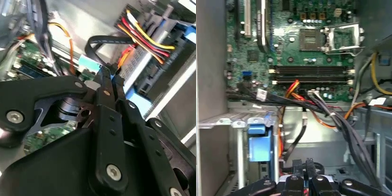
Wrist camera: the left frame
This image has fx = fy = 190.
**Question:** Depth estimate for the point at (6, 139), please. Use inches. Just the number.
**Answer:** 2.6

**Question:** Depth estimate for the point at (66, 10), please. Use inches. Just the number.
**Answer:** 11.4

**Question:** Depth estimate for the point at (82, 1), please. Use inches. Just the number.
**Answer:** 11.2

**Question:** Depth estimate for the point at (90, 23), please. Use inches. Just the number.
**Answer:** 11.8

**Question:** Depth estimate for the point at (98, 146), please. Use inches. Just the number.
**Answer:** 2.8

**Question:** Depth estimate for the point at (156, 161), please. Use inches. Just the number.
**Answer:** 3.1

